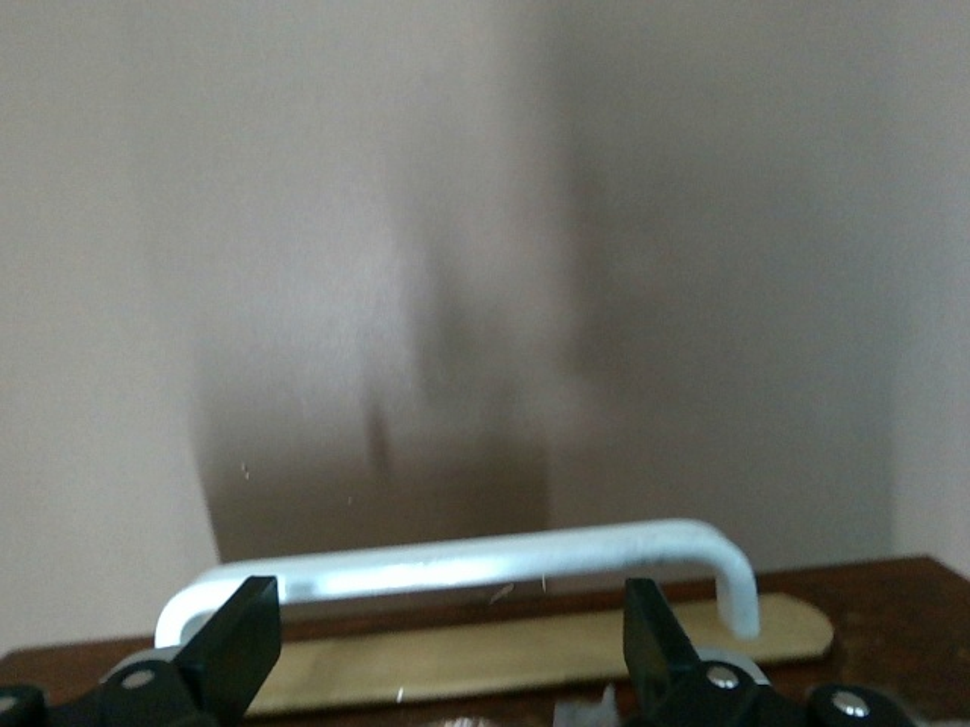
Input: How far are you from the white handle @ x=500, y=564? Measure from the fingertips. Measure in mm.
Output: 16 millimeters
